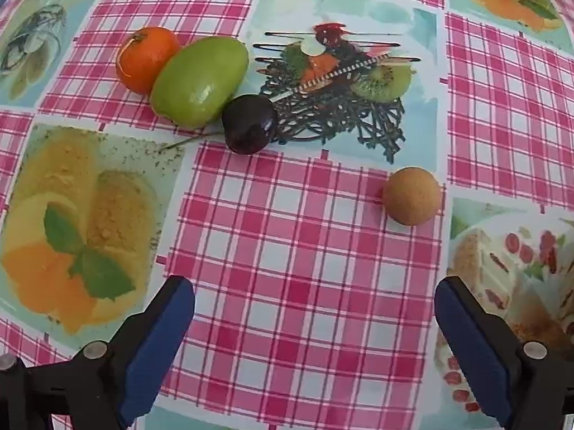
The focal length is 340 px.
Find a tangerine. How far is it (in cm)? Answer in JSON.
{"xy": [146, 59], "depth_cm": 14.6}
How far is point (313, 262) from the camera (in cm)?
14.8
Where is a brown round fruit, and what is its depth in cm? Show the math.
Position in the image: (411, 195)
Edge pixels: (412, 167), (412, 226)
Apparent size = 226 - 167 = 59 px
True size ≈ 2.6 cm
Depth = focal length * true size / apparent size = 340 * 2.6 / 59 = 15.0 cm
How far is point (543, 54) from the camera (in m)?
0.195
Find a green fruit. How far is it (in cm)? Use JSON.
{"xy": [199, 80], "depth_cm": 14.1}
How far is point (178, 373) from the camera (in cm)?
12.8
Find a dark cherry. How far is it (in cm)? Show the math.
Position in the image: (250, 124)
Edge pixels: (245, 94), (254, 153)
Apparent size = sqrt((254 - 245)^2 + (153 - 94)^2) = 60 px
True size ≈ 2.7 cm
Depth = focal length * true size / apparent size = 340 * 2.7 / 60 = 15.3 cm
